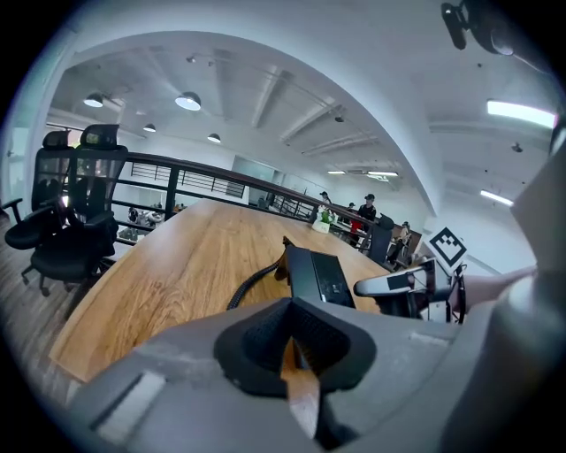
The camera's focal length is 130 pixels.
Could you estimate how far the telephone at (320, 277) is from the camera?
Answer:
Close to 22 centimeters.
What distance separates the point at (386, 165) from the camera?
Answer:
Its depth is about 352 centimeters.
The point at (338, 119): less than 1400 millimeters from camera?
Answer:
No
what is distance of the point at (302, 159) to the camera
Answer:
Somewhere near 582 centimeters.
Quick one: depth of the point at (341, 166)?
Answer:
Estimated at 510 centimeters.
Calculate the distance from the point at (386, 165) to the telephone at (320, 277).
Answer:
512 centimeters or so.
